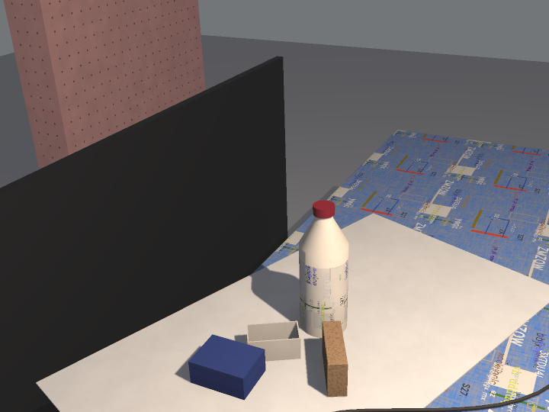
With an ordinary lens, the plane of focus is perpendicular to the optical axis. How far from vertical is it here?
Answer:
26 degrees
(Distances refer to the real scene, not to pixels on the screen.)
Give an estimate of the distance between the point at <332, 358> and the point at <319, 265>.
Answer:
13.0cm
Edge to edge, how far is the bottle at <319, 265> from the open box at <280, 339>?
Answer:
2.0cm
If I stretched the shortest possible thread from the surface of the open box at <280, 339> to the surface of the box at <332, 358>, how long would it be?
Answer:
3.0cm
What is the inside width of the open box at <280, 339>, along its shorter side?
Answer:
3.7cm
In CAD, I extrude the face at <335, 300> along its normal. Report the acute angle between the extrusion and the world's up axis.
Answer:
90 degrees
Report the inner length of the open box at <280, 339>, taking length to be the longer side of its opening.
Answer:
6.9cm
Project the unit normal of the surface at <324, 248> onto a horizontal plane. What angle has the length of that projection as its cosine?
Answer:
29 degrees
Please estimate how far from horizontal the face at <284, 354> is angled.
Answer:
90 degrees
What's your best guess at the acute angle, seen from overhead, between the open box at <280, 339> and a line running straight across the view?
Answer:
4 degrees
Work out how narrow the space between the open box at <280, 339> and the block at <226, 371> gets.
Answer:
0.5cm
